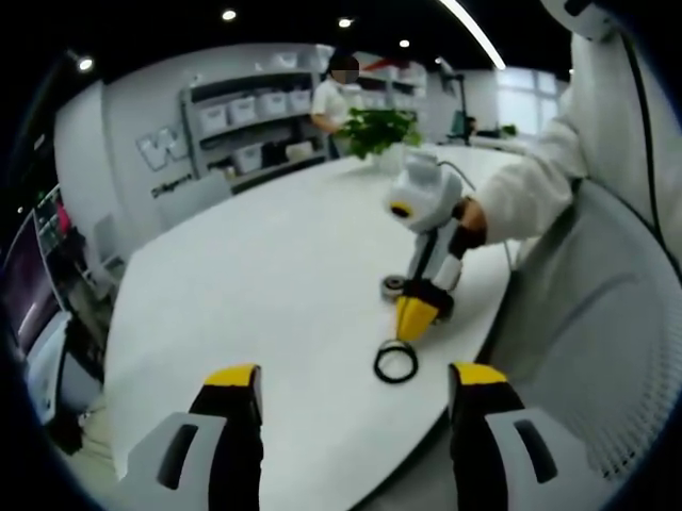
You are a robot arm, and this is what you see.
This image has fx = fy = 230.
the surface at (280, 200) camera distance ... 0.79 meters
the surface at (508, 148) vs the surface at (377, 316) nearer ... the surface at (377, 316)
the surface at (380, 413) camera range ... 0.18 meters
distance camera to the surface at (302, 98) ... 1.98 meters
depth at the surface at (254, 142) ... 2.32 meters
